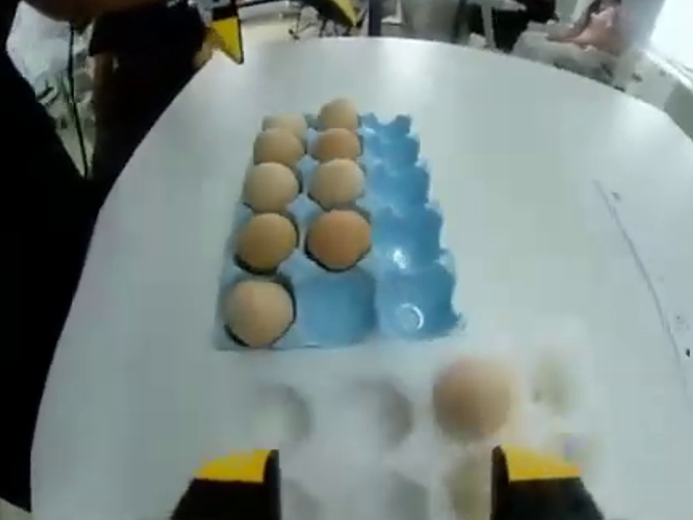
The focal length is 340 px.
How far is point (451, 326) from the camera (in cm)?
18.7
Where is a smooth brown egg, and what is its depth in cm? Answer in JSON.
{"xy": [270, 186], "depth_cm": 20.8}
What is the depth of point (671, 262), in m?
0.280
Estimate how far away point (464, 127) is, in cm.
35.8
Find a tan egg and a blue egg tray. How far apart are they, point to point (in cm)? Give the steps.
Tan egg: at (340, 233), depth ≈ 19.4 cm
Blue egg tray: at (398, 291), depth ≈ 20.2 cm
Gap across the image ≈ 4.8 cm
Depth gap = 20.2 - 19.4 = 0.8 cm
Distance = sqrt(gap across the image^2 + depth gap^2) = sqrt(4.8^2 + 0.8^2) = 4.9 cm
